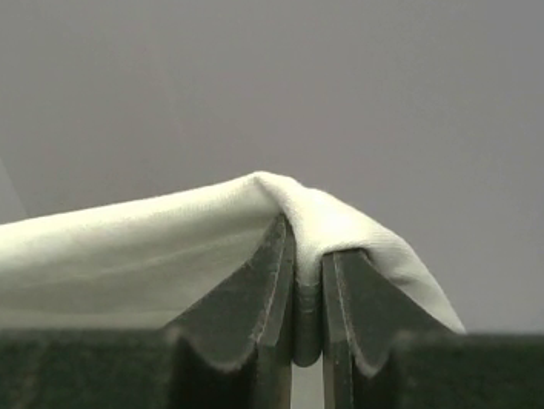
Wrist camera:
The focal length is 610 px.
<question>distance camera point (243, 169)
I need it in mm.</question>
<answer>913mm</answer>
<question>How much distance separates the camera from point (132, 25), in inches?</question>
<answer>33.0in</answer>
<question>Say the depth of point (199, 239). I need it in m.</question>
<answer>0.165m</answer>
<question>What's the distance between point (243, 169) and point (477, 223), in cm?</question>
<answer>34.7cm</answer>
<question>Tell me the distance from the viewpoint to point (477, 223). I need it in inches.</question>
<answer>32.0in</answer>
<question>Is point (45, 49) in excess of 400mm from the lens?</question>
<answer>yes</answer>
